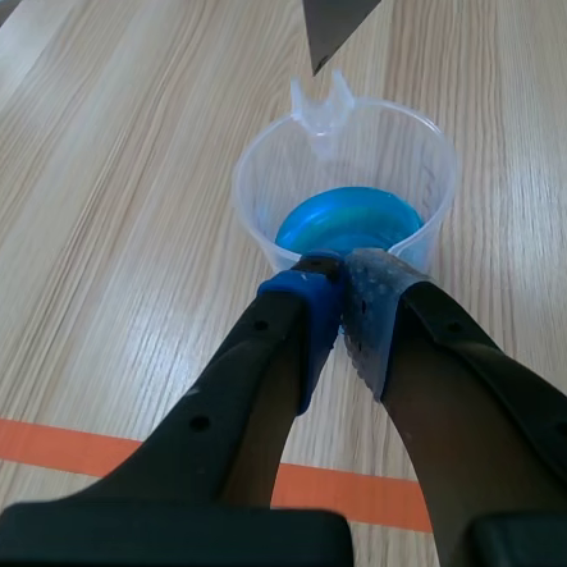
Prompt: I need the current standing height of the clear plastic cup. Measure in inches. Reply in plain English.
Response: The clear plastic cup rises 3.4 inches from the table.

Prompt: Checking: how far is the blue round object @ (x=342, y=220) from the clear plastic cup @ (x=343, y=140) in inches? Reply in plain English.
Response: distance from the blue round object @ (x=342, y=220) to the clear plastic cup @ (x=343, y=140) is roughly 1.6 inches

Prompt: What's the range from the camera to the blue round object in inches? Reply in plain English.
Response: The blue round object is at a depth of 10.3 inches.

